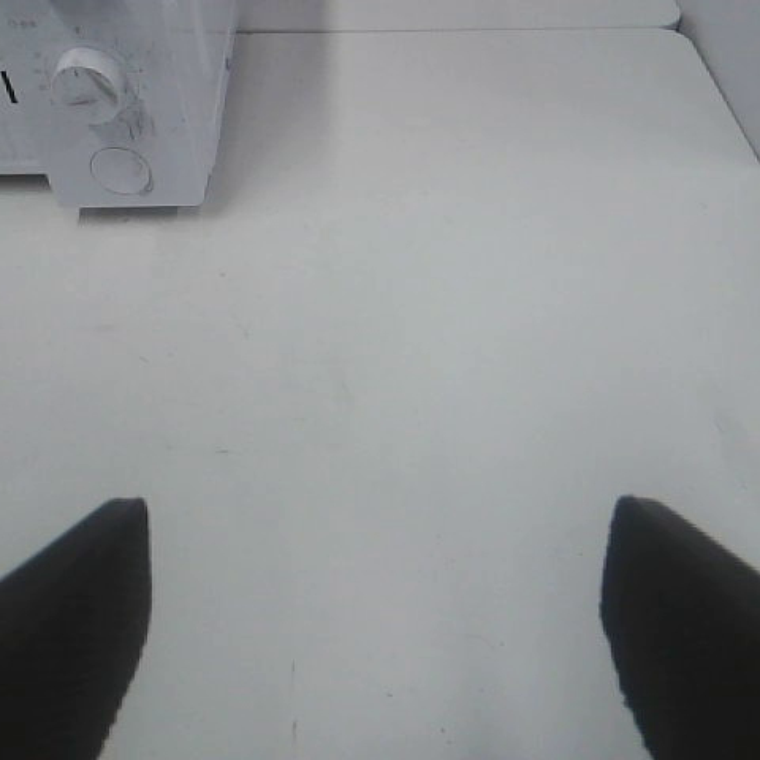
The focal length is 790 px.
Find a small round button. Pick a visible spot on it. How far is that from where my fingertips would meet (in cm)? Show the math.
Where the fingertips would meet: at (381, 556), depth ≈ 12.0 cm
Small round button: at (121, 170), depth ≈ 48.9 cm
Forward = object depth − fingertip depth = 48.9 − 12.0 = 36.9 cm
Right of the fingertips ≈ -15.9 cm
Down from the fingertips ≈ -14.2 cm
Distance = √(forward² + right² + down²) = √(36.9² + (-15.9)² + (-14.2)²) = 42.6 cm
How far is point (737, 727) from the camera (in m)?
0.084
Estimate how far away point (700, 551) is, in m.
0.099
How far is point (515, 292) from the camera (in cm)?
48.9
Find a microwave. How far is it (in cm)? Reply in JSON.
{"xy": [97, 95], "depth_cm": 43.0}
